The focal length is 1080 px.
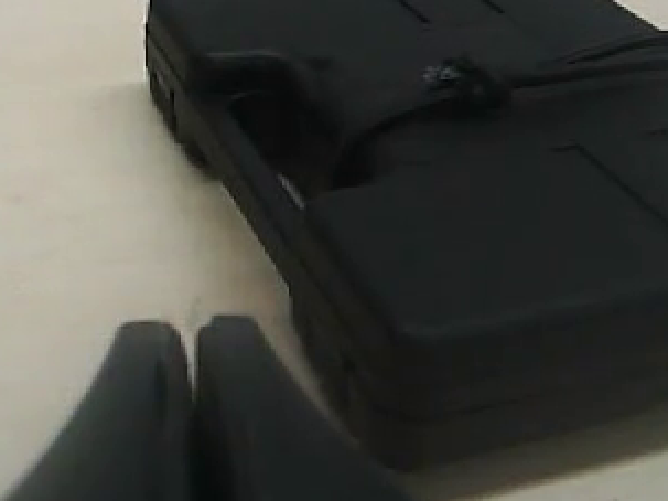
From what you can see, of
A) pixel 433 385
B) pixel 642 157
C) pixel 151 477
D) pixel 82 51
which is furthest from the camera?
pixel 82 51

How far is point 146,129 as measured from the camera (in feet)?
1.671

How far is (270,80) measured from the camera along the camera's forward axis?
1.470 ft

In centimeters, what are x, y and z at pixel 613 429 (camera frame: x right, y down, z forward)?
(9.1, 5.8, 38.6)

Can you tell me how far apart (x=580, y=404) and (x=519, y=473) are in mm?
30

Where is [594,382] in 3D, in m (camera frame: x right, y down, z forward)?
(0.079, 0.040, 0.356)

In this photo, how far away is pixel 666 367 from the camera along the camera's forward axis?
0.365 m

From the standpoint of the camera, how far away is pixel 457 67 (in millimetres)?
415

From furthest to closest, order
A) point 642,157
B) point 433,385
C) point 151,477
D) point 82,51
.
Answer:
point 82,51, point 642,157, point 433,385, point 151,477

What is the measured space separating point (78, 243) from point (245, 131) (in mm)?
83

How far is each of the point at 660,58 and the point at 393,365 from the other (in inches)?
7.60

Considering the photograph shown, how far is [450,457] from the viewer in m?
0.352

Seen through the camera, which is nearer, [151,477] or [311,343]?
[151,477]

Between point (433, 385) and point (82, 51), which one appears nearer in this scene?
point (433, 385)

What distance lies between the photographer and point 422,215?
36.5 centimetres

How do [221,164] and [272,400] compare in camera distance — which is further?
[221,164]

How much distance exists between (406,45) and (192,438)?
377 millimetres

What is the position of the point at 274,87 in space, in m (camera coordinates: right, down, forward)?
(-0.024, -0.068, 0.449)

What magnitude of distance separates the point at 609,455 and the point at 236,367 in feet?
0.971

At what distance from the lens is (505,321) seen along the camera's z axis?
330 mm

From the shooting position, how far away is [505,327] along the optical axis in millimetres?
329

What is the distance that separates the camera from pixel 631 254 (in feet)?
1.175

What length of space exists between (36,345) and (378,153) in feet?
0.464
